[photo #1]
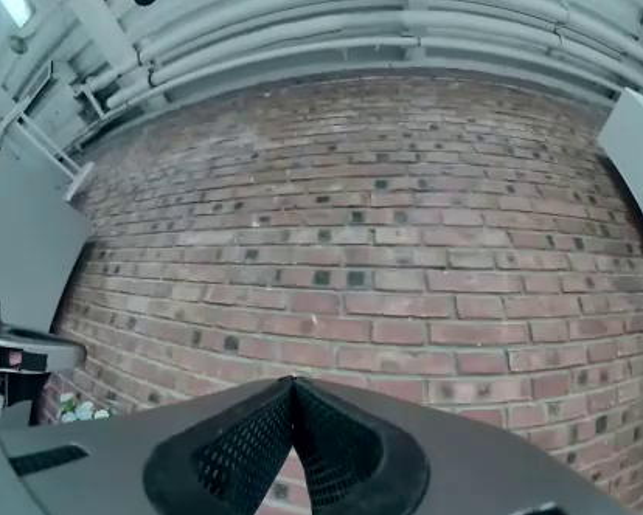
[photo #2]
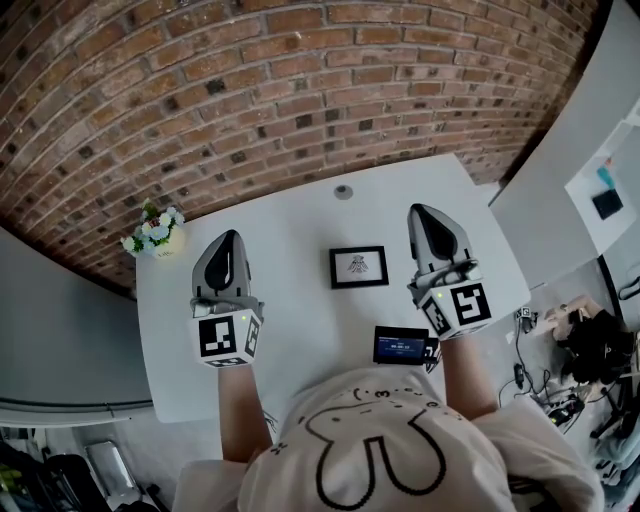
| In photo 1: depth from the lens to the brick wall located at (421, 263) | 0.532 m |
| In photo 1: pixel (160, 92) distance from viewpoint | 1.099 m |
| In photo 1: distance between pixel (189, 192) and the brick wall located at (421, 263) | 0.805 m |
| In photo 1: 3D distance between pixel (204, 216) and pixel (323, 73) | 1.032 m |
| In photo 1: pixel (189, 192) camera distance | 0.780 m |
